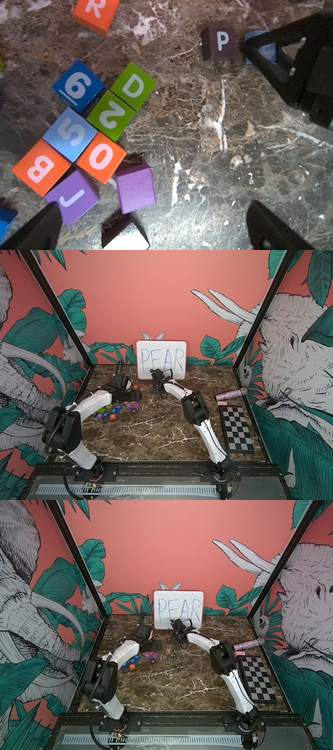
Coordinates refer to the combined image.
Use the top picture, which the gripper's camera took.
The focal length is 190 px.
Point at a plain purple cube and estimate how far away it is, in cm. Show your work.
Location: (136, 188)
Edge pixels: (118, 191), (154, 184)
Size in pixels = sqrt((154 - 118)^2 + (191 - 184)^2) = 37 px
Physical size ≈ 3.1 cm
Depth = focal length * physical size / size in pixels = 190 * 3.1 / 37 = 15.9 cm
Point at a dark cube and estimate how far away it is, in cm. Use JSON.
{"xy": [124, 243], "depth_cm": 15.6}
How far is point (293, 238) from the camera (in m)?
0.069
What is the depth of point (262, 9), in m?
0.221
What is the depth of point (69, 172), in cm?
16.1
